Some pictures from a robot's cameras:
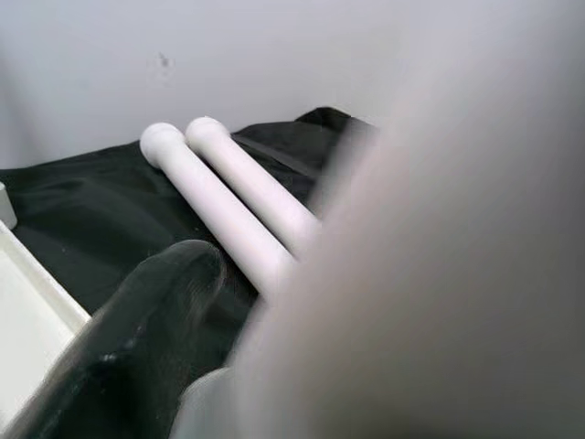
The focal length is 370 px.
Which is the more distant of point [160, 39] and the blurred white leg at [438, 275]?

point [160, 39]

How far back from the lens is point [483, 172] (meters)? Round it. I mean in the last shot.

0.11

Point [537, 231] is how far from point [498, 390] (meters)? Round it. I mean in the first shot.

0.04

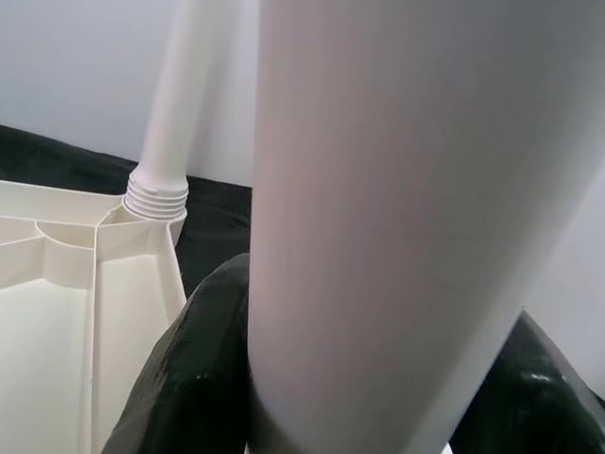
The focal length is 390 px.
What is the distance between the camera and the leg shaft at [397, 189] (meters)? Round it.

0.05

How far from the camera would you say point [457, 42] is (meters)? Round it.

0.04

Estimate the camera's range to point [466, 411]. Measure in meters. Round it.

0.06

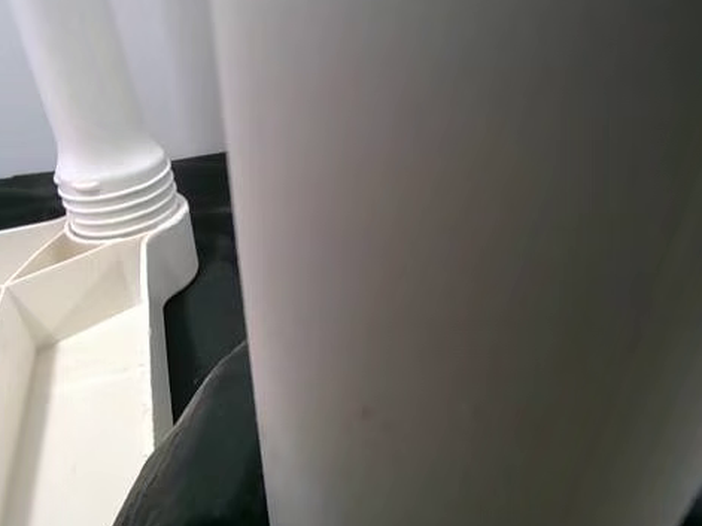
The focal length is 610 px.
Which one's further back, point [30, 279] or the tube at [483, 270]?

point [30, 279]

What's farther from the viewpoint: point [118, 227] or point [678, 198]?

point [118, 227]

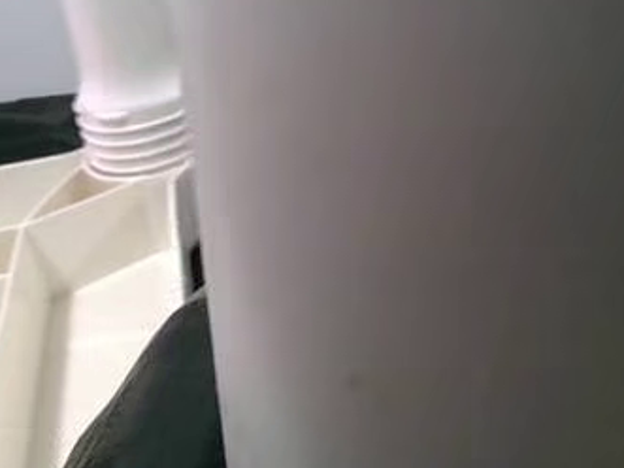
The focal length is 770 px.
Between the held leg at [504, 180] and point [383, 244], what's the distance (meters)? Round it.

0.01

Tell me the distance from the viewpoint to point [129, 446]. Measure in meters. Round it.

0.06

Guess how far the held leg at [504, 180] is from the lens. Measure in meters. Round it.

0.05

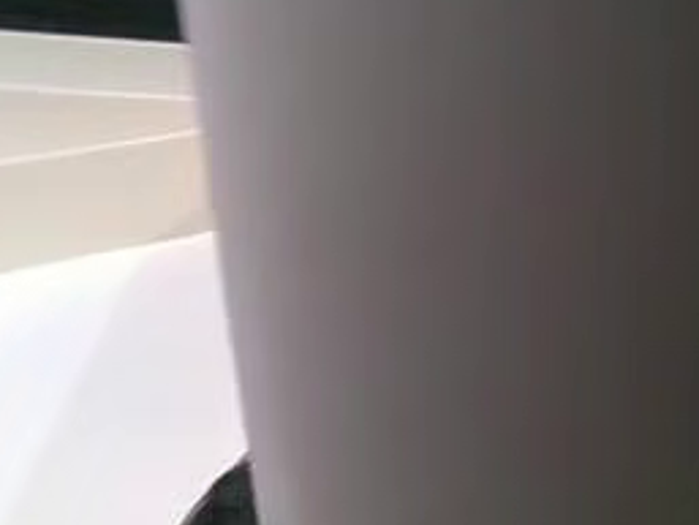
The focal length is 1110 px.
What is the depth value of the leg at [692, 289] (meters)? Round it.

0.05

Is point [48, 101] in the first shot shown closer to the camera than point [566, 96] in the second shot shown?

no

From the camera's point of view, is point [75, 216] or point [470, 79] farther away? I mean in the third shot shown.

point [75, 216]

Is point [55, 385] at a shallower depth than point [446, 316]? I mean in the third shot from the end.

no

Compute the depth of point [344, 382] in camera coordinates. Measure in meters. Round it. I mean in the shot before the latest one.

0.06

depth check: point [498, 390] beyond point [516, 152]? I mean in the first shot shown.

no

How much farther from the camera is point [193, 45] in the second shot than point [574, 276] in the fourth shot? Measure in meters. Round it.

0.29

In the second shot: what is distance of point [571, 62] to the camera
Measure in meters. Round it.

0.04

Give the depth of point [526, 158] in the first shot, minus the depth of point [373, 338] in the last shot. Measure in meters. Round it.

0.05

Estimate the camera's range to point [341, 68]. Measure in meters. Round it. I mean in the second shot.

0.05

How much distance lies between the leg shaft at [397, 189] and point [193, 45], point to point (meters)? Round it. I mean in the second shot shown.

0.34

